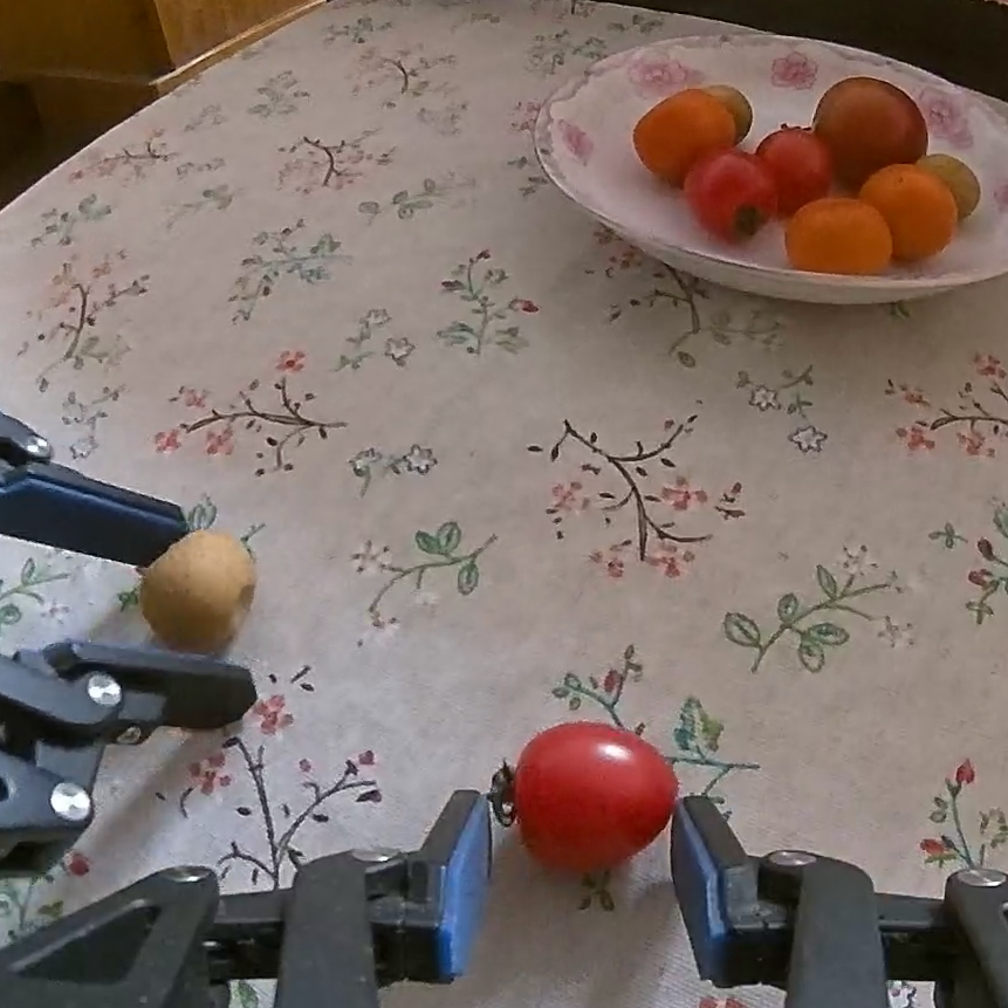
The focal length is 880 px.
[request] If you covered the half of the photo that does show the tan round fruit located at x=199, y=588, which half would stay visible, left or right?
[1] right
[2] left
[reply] [1] right
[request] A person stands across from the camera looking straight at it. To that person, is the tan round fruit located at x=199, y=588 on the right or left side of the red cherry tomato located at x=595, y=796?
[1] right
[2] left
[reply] [1] right
